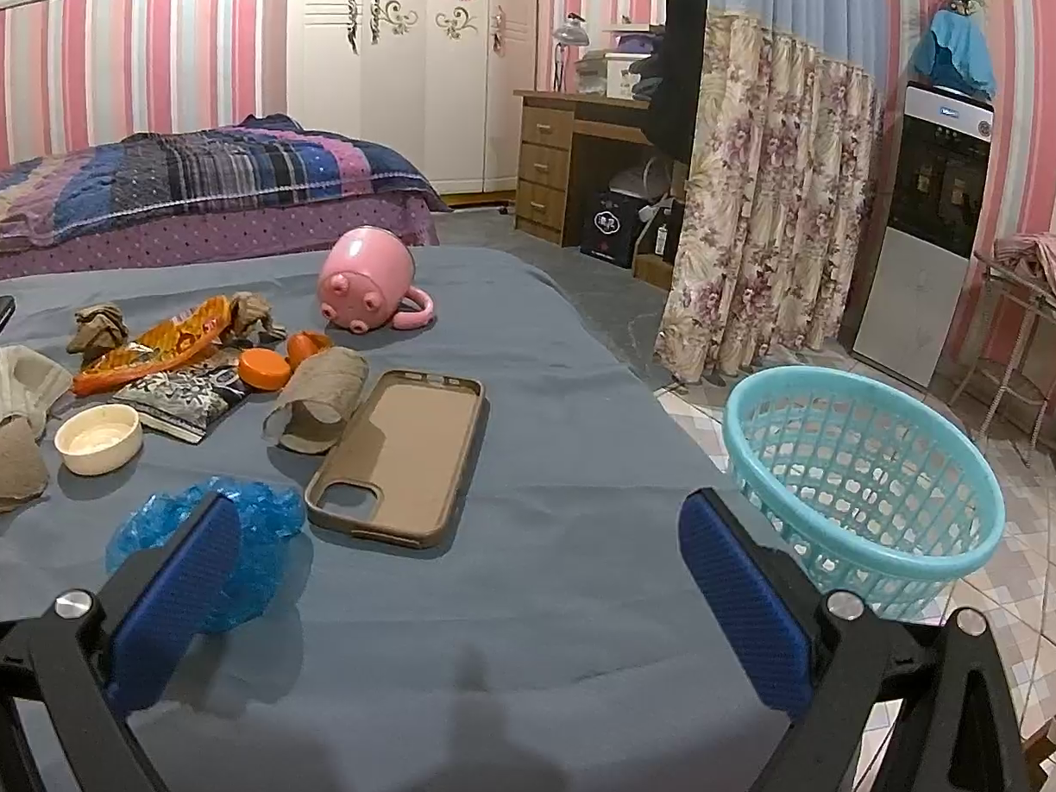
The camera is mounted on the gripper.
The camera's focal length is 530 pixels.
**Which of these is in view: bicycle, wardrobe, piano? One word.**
Wardrobe

**Determine whether the pink pig mug at (x=369, y=280) is wider than 20 cm. (Y/N)**
N

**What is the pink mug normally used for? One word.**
Drinking

**Which would the camera see as farther away: the pink pig mug at (x=369, y=280) or the brown phone case at (x=399, y=457)?**
The pink pig mug

**What's the camera's distance to the turquoise basket at (x=865, y=487)? Use cm.**
37.9 cm

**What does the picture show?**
A two-jawed gripper is over a grey-covered surface with a phone case, a mug and assorted litter, in a bedroom with striped walls.

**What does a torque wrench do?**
It tightens a bolt or nut to a set torque.

